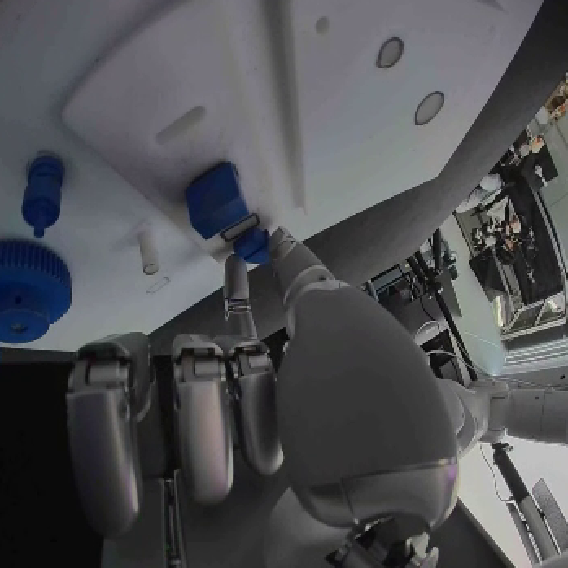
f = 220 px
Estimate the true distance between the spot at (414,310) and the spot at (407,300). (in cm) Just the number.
8.0
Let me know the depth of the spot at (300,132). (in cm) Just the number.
8.7
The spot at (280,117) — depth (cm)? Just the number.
8.3
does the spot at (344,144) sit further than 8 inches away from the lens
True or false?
False.
